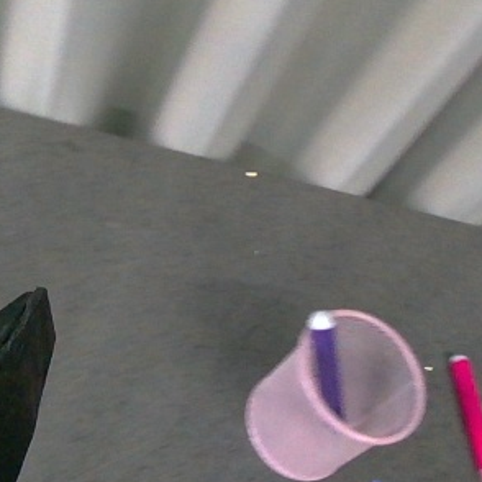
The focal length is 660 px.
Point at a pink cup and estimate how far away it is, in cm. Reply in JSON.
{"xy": [300, 438], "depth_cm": 41.4}
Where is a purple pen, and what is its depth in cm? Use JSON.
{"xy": [322, 323], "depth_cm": 40.4}
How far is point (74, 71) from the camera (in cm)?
53.5
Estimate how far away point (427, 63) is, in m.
0.554
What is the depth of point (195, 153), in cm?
62.2
